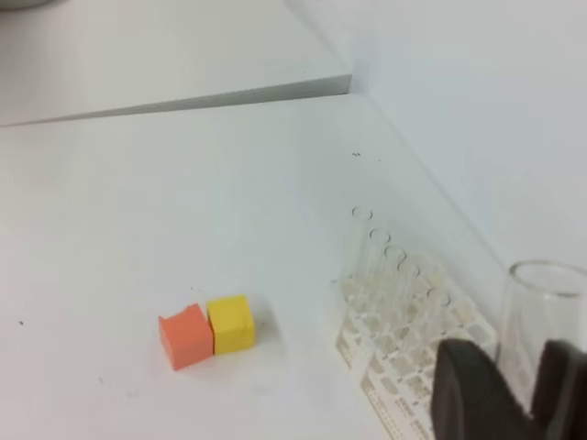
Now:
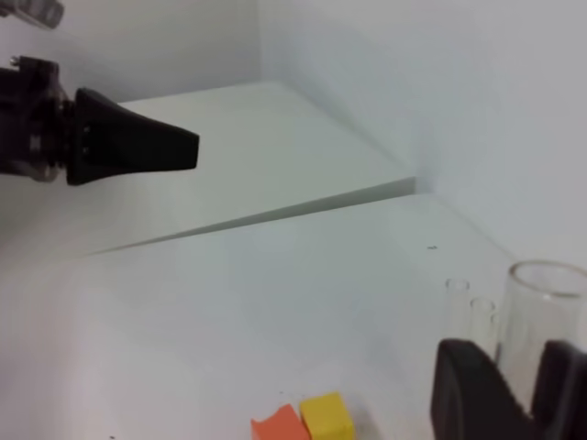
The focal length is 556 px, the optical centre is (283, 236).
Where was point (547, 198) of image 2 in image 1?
[467, 121]
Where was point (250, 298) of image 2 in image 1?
[170, 191]
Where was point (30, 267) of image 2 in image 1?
out of view
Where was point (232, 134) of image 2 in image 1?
out of view
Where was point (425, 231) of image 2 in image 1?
[351, 136]
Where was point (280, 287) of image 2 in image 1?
[201, 182]
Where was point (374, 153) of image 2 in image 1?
[314, 42]
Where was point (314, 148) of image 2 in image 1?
[252, 29]
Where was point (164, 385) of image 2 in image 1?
[76, 273]
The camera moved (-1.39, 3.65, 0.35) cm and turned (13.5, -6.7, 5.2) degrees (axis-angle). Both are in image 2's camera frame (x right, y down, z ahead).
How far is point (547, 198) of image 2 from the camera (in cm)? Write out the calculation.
Same point in image 1: (467, 121)
Lens distortion: small
With the camera's turn undone = (467, 121) rotated by (-13.5, 6.7, -5.2) degrees = (531, 232)
Shift in y = 232 - 198 = 34 px
Pixels from centre = 232 - 236 = -4 px
Depth = (focal length * move down - pixels from centre * move ahead) / shift = (556 * 3.65 - (-4) * 0.35) / 34 = (2029.4 - (-1.4)) / 34 = 2030.8 / 34 = 59.7 cm
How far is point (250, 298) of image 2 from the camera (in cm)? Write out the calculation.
Same point in image 1: (170, 191)
Lens distortion: small
With the camera's turn undone = (170, 191) rotated by (-13.5, 6.7, -5.2) degrees = (238, 330)
Shift in y = 330 - 298 = 32 px
Pixels from centre = 330 - 236 = 94 px
Depth = (focal length * move down - pixels from centre * move ahead) / shift = (556 * 3.65 - 94 * 0.35) / 32 = (2029.4 - 32.9) / 32 = 1996.5 / 32 = 62.4 cm
